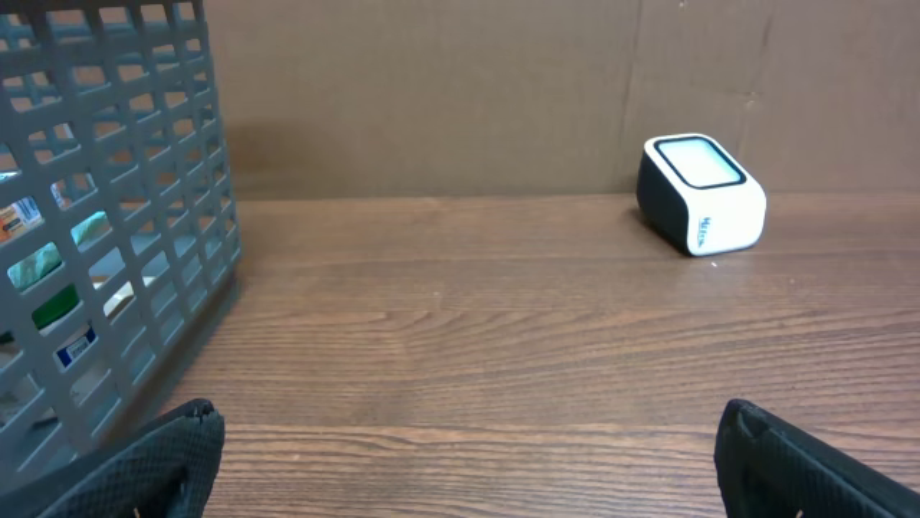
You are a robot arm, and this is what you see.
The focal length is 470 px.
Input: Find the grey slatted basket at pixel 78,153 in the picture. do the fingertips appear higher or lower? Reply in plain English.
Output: In the picture, the fingertips appear lower than the grey slatted basket at pixel 78,153.
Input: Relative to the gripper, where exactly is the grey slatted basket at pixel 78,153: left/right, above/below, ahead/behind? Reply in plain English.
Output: Relative to the gripper's fingertips, the grey slatted basket at pixel 78,153 is positioned 0.186 meters to the left, 0.020 meters up and 0.153 meters forward.
